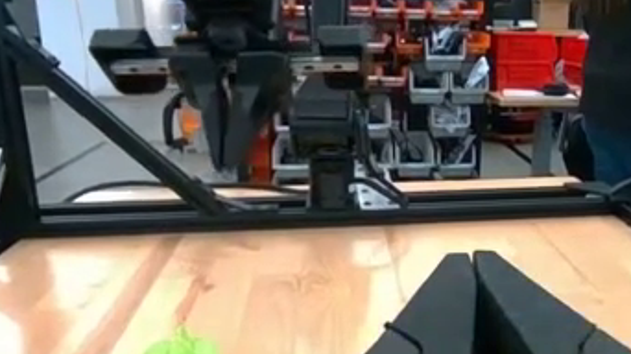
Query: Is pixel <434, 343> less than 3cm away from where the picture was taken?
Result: no
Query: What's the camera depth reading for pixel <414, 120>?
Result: around 239.8cm
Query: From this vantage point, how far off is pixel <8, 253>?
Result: around 69.2cm
